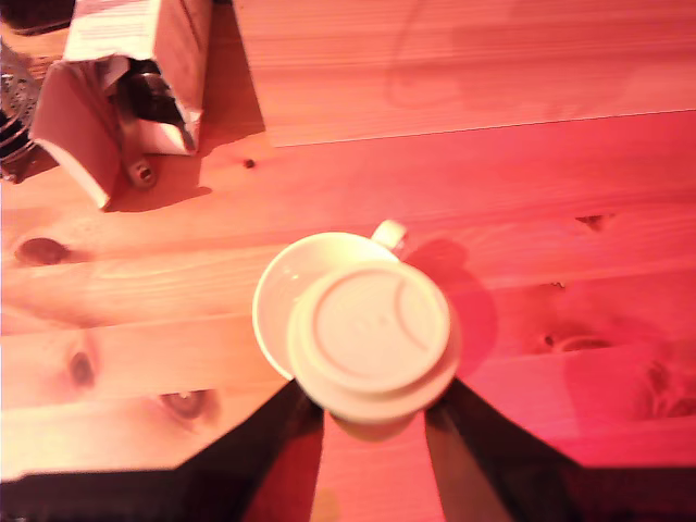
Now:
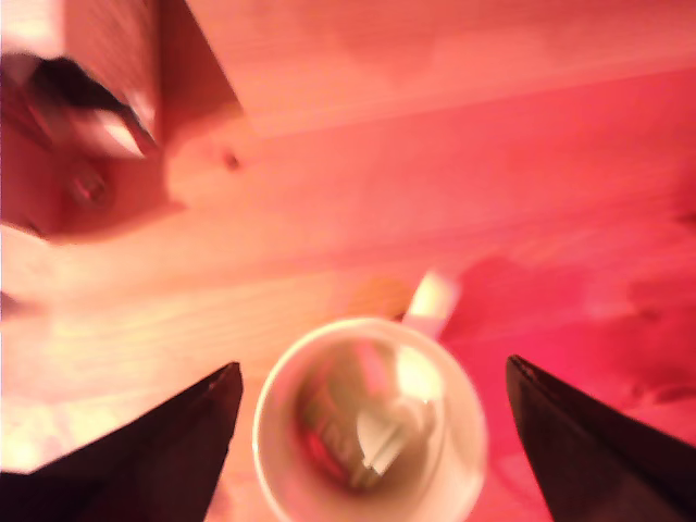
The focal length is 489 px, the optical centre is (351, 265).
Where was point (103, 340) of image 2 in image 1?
[134, 282]
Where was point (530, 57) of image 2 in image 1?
[467, 100]
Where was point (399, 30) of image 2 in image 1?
[375, 69]
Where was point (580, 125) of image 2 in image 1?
[505, 152]
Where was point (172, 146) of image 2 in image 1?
[204, 149]
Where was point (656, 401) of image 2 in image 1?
[564, 349]
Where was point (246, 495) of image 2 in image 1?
[234, 407]
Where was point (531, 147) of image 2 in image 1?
[470, 164]
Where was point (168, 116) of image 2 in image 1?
[205, 128]
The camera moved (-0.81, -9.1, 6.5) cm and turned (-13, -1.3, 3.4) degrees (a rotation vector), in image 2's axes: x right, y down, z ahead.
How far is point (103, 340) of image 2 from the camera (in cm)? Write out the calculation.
Match in image 1: (134, 282)
Lens distortion: small
With the camera's turn undone = (134, 282) rotated by (13, 1.3, -3.4) degrees = (142, 183)
Shift in y = 183 - 340 = -157 px
Pixels from centre = 183 - 265 = -82 px
Depth = (focal length * move down - pixels from centre * move ahead) / shift = (489 * (-9.1) - (-82) * 6.5) / (-157) = (-4449.9 - (-533)) / (-157) = -3916.9 / (-157) = 24.9 cm
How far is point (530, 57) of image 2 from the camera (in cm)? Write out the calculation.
Match in image 1: (467, 100)
Lens distortion: small
With the camera's turn undone = (467, 100) rotated by (13, 1.3, -3.4) degrees = (478, -46)
Shift in y = -46 - 57 = -103 px
Pixels from centre = -46 - 265 = -311 px
Depth = (focal length * move down - pixels from centre * move ahead) / shift = (489 * (-9.1) - (-311) * 6.5) / (-103) = (-4449.9 - (-2021.5)) / (-103) = -2428.4 / (-103) = 23.6 cm
